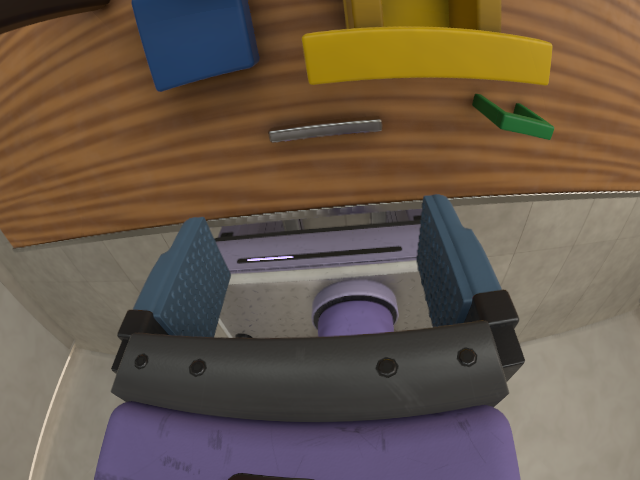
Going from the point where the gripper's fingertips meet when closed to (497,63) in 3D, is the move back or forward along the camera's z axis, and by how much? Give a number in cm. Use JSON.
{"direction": "forward", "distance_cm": 9.6}

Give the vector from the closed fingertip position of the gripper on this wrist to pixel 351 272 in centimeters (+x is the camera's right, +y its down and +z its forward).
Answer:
(6.5, 6.5, 46.6)

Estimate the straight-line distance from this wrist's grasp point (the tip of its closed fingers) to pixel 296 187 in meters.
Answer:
0.428

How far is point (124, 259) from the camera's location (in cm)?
200.3

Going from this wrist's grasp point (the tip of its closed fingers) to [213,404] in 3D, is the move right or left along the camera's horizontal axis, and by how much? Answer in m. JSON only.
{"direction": "left", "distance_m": 0.021}

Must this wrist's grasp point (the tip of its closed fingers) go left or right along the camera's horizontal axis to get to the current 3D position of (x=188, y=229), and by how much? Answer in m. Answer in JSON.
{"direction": "left", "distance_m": 0.052}

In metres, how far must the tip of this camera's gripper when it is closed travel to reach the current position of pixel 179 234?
0.058

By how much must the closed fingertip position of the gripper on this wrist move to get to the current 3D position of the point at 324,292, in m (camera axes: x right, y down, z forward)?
(0.011, 0.108, 0.485)

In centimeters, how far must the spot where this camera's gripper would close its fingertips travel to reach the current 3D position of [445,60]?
23.0

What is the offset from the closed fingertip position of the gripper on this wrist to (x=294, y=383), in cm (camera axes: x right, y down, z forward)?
(-0.3, 3.0, -7.3)

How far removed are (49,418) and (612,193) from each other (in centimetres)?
565.8

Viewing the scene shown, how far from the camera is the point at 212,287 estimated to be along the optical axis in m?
0.125

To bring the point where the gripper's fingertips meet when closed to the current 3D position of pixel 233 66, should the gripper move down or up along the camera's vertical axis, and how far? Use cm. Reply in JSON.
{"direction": "up", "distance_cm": 23.5}

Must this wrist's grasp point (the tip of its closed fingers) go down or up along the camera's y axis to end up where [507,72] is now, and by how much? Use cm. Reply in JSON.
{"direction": "up", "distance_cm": 16.7}

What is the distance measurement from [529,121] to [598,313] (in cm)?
396.6

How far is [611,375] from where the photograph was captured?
7.002 ft

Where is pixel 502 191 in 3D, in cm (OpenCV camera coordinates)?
(36.8, -9.8, 53.2)

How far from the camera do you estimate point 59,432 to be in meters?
2.407

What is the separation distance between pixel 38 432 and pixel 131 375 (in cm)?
480.2

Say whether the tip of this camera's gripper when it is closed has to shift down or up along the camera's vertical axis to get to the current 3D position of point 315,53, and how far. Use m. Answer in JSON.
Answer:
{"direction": "up", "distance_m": 0.167}
